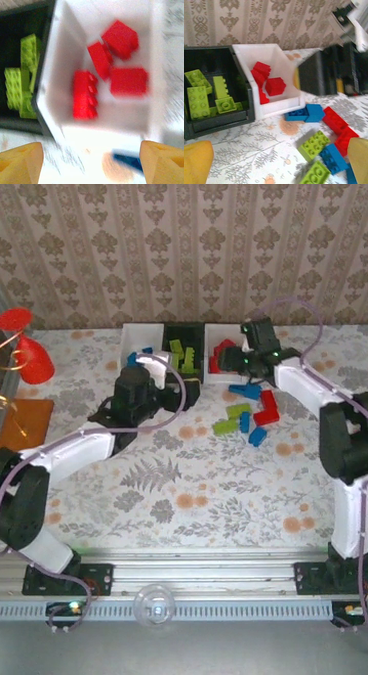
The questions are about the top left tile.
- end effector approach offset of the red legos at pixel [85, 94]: 10 cm
